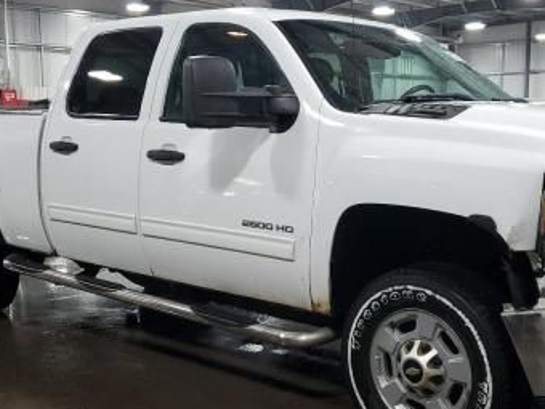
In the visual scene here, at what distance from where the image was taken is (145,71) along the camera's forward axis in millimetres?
4389

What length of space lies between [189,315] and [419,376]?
135 centimetres

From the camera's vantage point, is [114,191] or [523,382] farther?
[114,191]

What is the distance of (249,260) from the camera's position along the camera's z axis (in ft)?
12.2

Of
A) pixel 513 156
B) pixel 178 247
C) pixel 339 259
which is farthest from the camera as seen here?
pixel 178 247

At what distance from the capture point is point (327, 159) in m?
3.37

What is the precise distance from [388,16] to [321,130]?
2244 cm

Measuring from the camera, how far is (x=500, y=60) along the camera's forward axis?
90.1 ft

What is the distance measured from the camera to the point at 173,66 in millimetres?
4211

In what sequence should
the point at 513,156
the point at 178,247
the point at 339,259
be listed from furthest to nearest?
the point at 178,247 > the point at 339,259 > the point at 513,156

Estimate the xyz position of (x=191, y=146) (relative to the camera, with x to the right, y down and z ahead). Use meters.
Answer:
(-0.39, -0.28, 3.96)

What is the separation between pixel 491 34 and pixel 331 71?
25708 millimetres

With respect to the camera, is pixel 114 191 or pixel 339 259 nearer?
pixel 339 259

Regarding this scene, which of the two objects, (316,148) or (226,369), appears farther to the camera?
(226,369)

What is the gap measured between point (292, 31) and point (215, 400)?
75.0 inches

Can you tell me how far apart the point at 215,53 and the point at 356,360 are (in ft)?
5.85

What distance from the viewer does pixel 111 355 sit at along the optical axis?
4944 millimetres

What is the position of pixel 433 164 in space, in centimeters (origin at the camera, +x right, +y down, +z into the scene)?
(62, -15, 298)

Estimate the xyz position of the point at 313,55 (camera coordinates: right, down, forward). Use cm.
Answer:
(20, -71, 377)

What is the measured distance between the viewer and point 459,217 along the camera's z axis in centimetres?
291

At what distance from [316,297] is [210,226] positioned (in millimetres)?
694

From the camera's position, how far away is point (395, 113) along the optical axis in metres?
3.32

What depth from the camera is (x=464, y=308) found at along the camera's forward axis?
2936 mm
